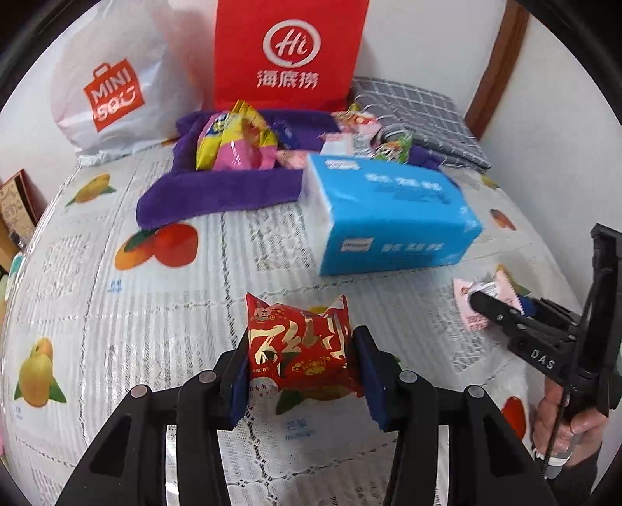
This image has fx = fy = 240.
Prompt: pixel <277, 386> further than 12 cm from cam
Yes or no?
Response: no

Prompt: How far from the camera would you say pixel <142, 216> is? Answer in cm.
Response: 17.5 cm

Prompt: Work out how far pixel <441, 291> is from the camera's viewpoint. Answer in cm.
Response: 19.1 cm

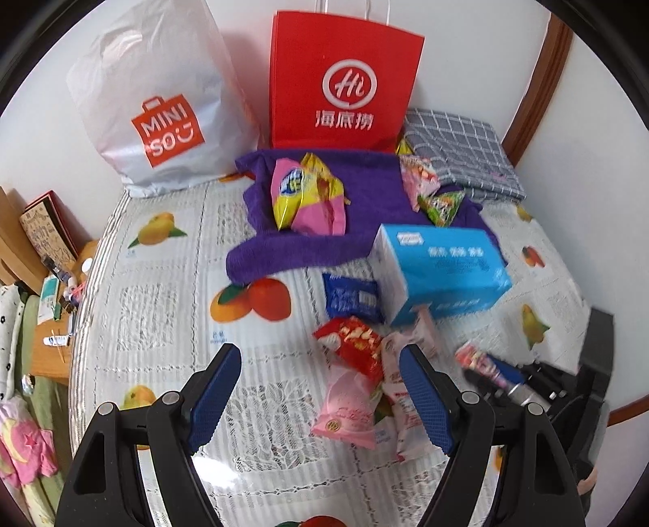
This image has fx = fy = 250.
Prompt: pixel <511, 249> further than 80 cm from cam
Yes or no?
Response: no

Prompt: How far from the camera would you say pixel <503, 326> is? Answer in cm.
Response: 25.6 cm

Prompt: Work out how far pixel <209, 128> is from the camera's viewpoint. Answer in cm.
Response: 26.6 cm

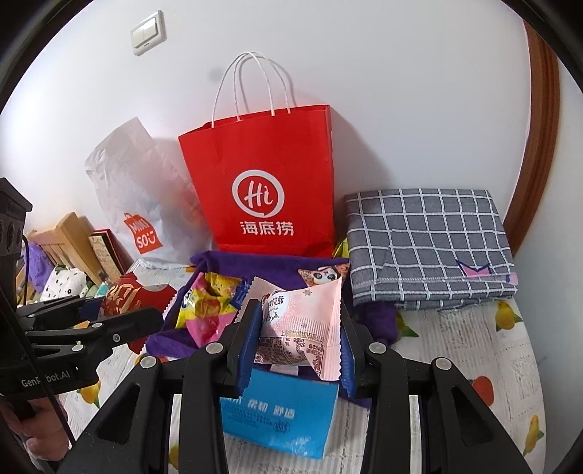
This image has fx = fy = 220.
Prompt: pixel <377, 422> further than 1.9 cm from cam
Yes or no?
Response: yes

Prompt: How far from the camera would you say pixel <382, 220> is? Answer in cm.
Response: 38.7 cm

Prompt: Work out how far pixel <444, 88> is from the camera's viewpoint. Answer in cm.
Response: 25.3 cm

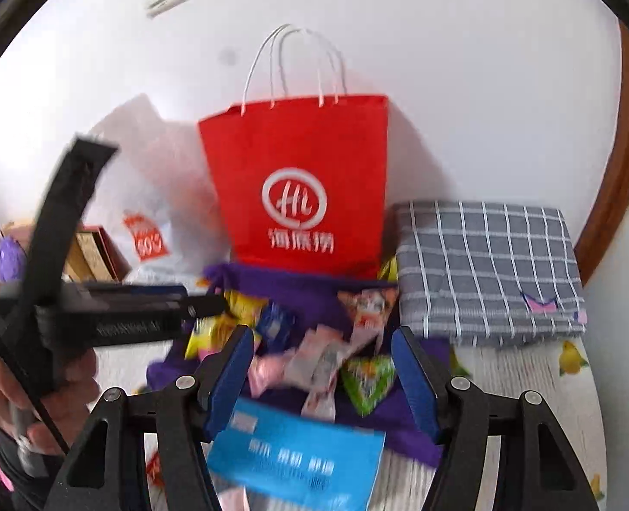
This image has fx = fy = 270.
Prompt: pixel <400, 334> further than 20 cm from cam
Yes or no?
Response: no

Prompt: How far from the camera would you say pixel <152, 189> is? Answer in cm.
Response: 31.6 cm

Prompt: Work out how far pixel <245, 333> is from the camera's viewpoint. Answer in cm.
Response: 10.2 cm

